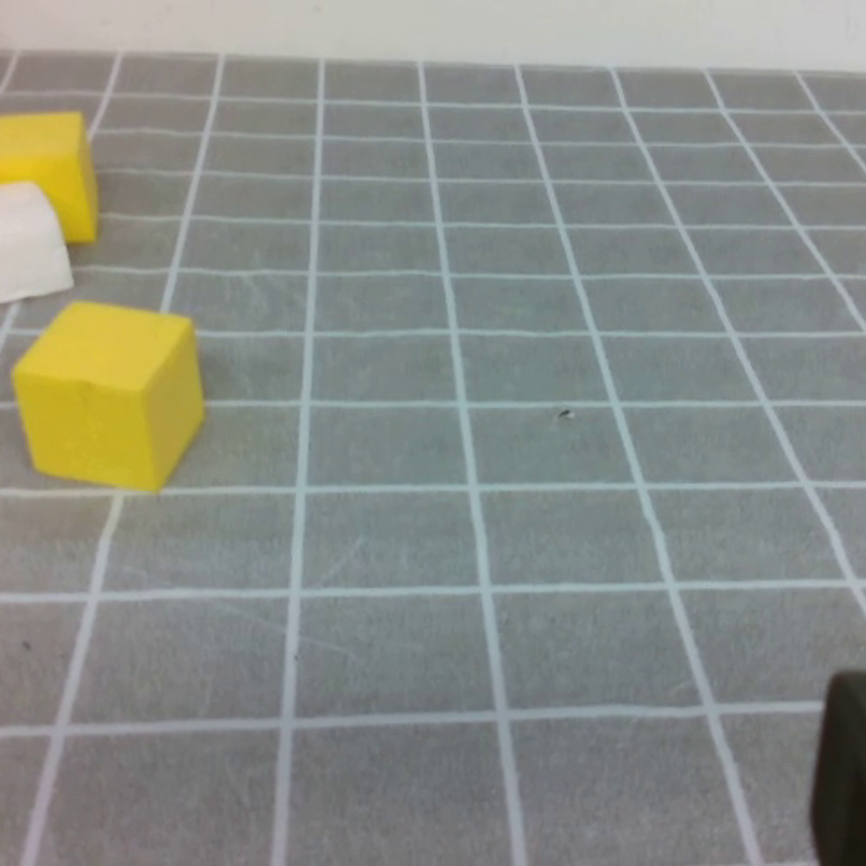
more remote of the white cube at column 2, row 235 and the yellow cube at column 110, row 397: The white cube.
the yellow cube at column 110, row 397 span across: 2.1 in.
